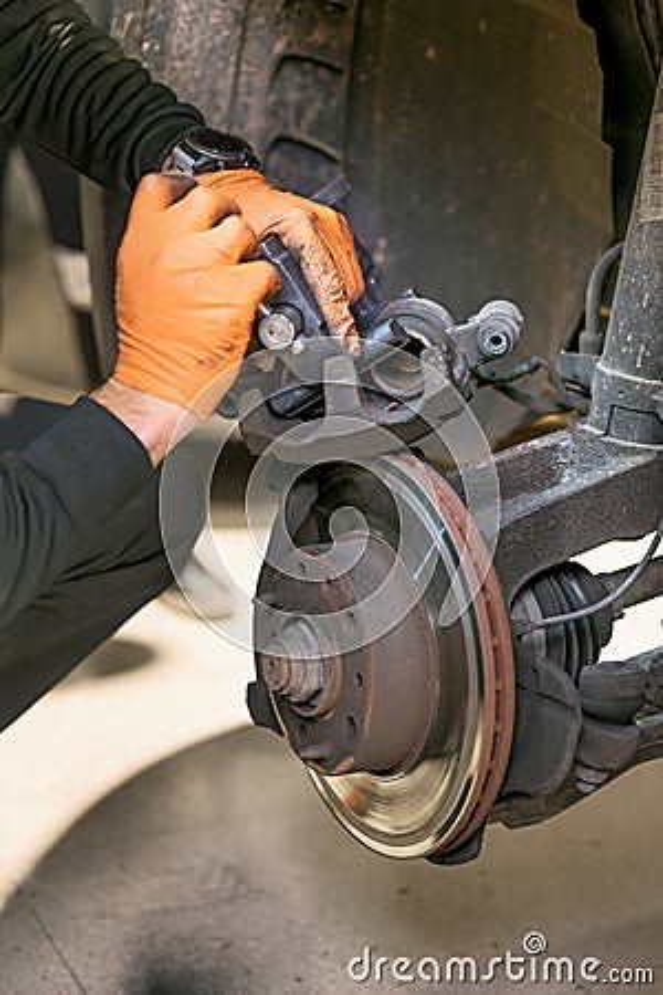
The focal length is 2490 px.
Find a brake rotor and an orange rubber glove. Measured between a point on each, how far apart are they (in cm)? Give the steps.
Brake rotor: pixel (387, 655), depth ≈ 170.7 cm
Orange rubber glove: pixel (186, 292), depth ≈ 170.3 cm
Gap in the image plane ≈ 28.3 cm
Depth gap = 170.7 - 170.3 = 0.4 cm
Distance = √(gap in the image plane² + depth gap²) = √(28.3² + 0.4²) = 28.3 cm
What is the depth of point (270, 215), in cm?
180.8
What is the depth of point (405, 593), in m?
1.716
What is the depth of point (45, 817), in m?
2.190
